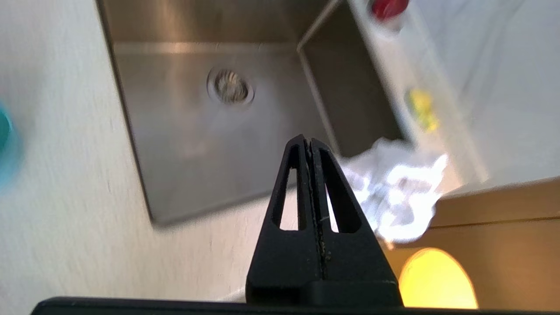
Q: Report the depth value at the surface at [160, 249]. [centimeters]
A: 34.0 centimeters.
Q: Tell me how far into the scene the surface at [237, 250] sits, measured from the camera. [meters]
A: 0.376 meters.
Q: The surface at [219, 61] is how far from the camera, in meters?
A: 0.605 meters.
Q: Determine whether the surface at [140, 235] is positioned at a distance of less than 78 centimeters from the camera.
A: Yep.
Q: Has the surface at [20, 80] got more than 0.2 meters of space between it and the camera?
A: Yep.
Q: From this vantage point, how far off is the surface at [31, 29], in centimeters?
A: 36.9 centimeters.
